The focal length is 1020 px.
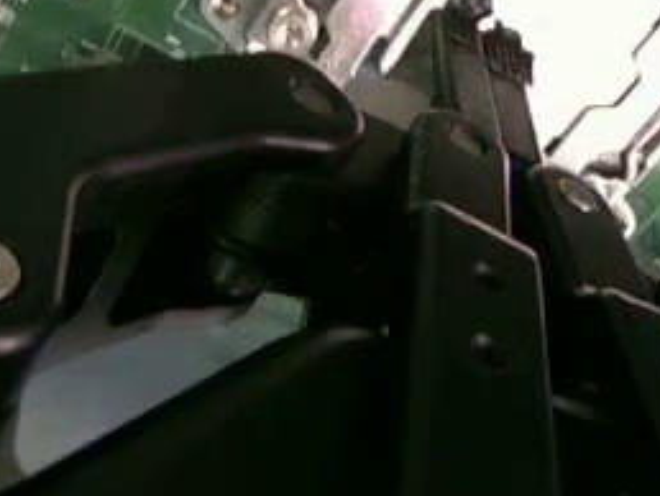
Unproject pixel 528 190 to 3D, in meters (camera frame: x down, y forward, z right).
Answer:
(-0.007, 0.127, 0.025)

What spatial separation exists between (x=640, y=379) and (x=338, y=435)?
0.096ft

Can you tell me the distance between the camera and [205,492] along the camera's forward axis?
2.86 inches

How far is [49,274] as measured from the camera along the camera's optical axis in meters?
0.077

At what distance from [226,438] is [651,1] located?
0.432 ft

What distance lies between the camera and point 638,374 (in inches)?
3.63

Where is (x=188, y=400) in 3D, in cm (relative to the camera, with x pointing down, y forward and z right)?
(1.2, 8.1, -1.1)

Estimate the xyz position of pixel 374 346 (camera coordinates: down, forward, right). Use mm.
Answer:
(9, 92, 4)

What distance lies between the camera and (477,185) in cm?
11.6

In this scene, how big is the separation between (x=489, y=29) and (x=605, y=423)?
8.2 cm

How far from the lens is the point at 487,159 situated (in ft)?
0.403

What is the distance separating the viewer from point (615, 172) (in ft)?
0.663

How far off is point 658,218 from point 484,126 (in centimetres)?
9.4

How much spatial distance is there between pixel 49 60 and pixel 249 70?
0.332 feet

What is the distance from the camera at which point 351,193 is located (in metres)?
0.114

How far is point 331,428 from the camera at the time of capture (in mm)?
82

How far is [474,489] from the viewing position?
0.236 feet
